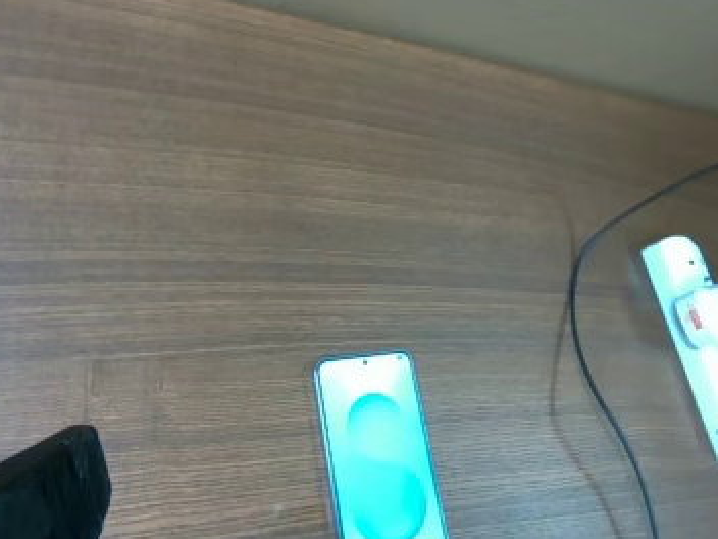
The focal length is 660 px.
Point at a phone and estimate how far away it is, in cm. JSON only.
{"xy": [394, 537], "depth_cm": 40.8}
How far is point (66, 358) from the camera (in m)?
0.37
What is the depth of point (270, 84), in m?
0.51
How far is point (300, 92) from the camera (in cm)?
52.0
